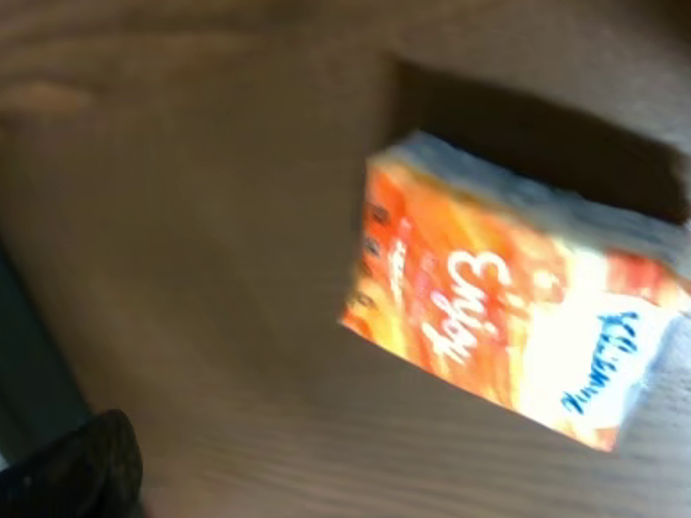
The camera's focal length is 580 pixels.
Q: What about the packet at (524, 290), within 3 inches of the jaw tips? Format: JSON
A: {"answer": true}
